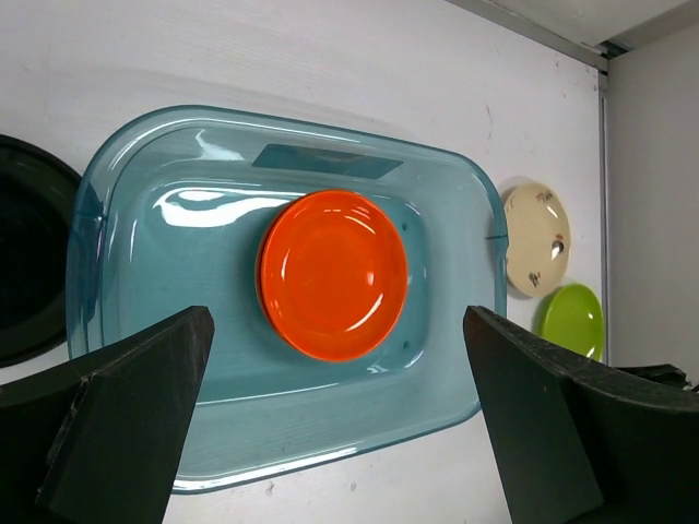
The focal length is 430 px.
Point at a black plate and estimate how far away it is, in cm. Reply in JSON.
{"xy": [37, 185], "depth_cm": 28.2}
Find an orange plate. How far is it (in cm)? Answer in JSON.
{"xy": [333, 264], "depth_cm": 39.0}
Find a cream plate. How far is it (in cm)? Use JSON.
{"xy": [537, 218], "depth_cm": 57.5}
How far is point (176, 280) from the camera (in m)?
0.338
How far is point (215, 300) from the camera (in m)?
0.355
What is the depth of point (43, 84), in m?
0.293
